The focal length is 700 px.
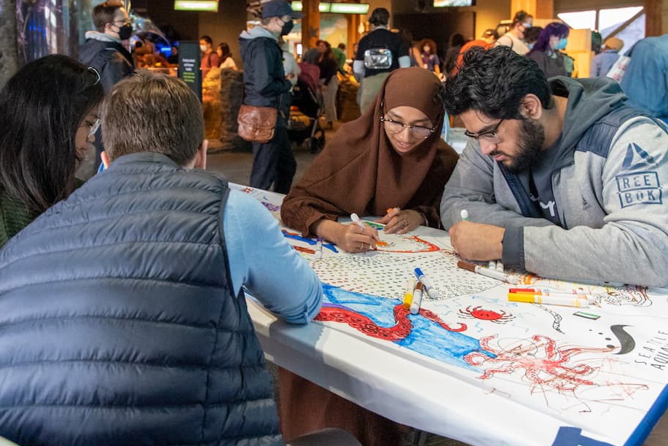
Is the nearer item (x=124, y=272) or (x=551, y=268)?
(x=124, y=272)

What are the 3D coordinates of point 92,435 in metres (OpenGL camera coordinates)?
(-0.33, -0.29, -0.96)

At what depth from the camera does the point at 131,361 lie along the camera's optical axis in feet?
3.21

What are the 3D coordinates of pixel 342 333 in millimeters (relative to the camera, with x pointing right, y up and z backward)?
(16, -231, -1480)

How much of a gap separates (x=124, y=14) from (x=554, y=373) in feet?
15.0

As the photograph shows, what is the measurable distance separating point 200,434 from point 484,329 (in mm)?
709

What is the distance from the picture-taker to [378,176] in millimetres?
2464

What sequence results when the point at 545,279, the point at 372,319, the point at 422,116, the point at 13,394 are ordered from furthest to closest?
1. the point at 422,116
2. the point at 545,279
3. the point at 372,319
4. the point at 13,394

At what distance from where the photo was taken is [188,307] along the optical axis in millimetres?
1028

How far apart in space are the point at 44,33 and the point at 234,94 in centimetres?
396

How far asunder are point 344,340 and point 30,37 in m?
6.30

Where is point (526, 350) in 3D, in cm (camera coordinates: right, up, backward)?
(38, -25, -140)

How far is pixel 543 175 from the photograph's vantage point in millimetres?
2026

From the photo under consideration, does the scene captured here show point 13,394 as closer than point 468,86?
Yes

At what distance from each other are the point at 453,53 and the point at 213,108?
13.3 ft

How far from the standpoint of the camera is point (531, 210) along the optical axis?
2.14 meters

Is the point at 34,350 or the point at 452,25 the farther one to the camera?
the point at 452,25

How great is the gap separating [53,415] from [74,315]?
0.14m

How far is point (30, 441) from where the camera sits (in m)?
0.97

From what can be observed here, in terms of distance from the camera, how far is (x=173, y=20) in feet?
64.5

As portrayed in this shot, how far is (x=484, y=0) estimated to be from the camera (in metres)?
20.5

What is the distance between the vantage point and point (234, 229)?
3.72ft

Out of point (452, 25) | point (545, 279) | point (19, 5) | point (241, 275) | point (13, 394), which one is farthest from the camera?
point (452, 25)
